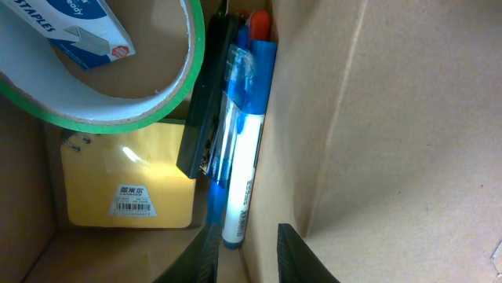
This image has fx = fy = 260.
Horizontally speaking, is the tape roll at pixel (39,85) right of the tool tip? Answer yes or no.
No
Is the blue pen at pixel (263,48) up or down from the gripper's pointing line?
up
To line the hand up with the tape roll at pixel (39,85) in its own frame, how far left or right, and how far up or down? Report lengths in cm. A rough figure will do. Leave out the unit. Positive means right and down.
(-9, -5)
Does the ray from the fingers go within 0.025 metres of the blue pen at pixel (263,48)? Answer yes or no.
No
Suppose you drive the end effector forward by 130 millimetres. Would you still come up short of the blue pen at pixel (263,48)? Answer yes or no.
No
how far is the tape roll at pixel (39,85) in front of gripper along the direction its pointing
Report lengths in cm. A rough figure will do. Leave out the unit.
4
